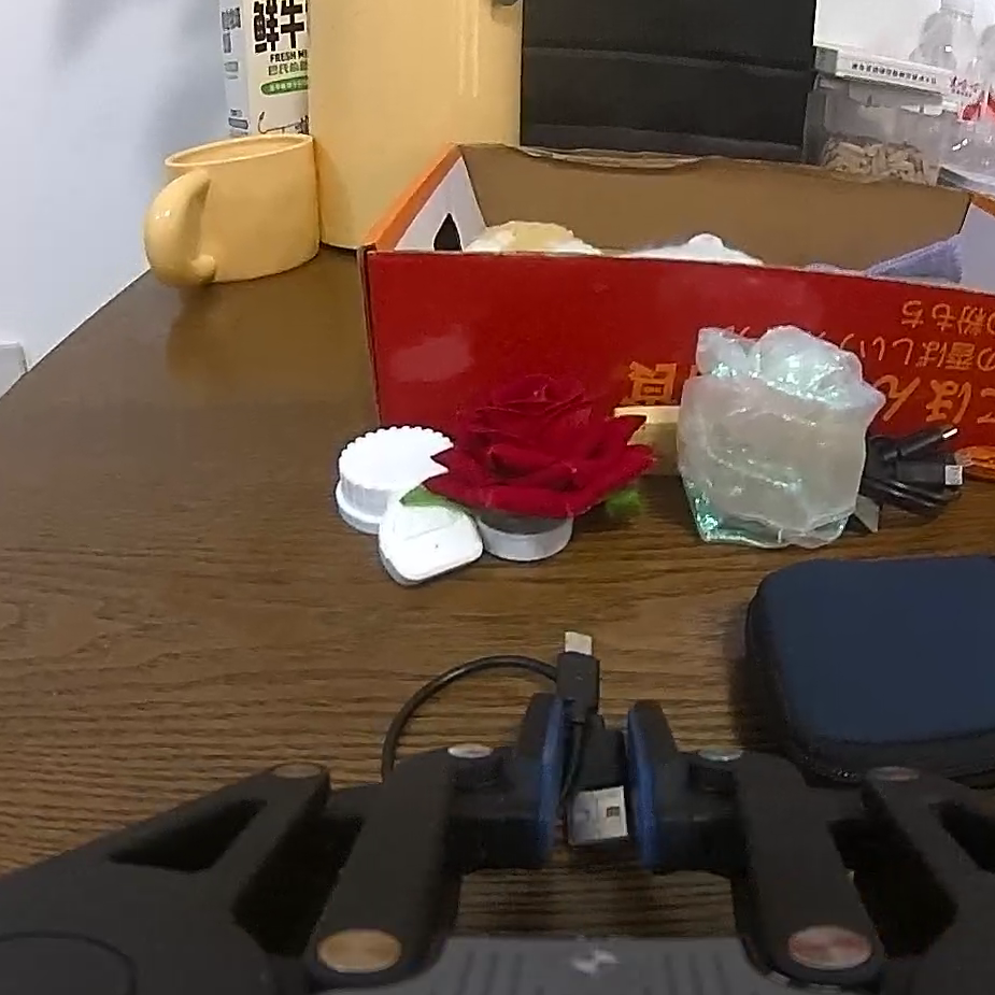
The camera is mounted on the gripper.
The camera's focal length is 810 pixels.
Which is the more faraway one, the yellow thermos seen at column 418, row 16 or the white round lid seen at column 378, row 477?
The yellow thermos
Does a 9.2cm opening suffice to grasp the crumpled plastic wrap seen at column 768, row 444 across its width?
Yes
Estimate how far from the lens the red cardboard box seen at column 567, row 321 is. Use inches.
10.0in
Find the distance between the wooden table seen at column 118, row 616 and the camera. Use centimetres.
20.0cm
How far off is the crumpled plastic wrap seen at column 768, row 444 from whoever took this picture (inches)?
8.6in
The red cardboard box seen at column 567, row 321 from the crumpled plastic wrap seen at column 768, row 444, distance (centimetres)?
8.1cm
